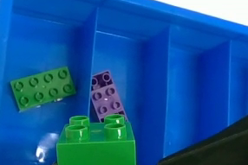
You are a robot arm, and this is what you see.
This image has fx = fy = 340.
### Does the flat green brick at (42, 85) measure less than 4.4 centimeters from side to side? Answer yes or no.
yes

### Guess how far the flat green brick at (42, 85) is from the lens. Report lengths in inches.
14.0 inches

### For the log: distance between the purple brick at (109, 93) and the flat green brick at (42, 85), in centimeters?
7.1 centimeters

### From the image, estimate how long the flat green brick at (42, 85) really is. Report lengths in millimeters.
62 millimeters

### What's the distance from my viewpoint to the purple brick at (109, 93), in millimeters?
365 millimeters

